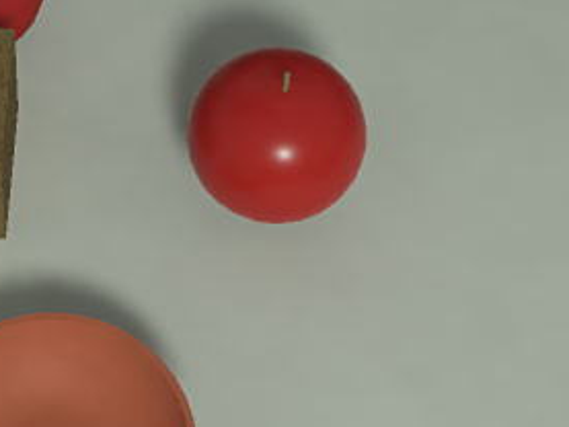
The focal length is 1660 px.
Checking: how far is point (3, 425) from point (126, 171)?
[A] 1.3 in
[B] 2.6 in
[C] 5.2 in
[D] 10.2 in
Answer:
C
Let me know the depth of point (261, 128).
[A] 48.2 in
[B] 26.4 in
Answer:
B
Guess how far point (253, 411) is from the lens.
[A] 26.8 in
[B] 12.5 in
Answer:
A
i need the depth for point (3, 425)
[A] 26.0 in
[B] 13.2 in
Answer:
A
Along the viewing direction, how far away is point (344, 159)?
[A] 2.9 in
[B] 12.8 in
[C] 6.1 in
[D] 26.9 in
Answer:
D
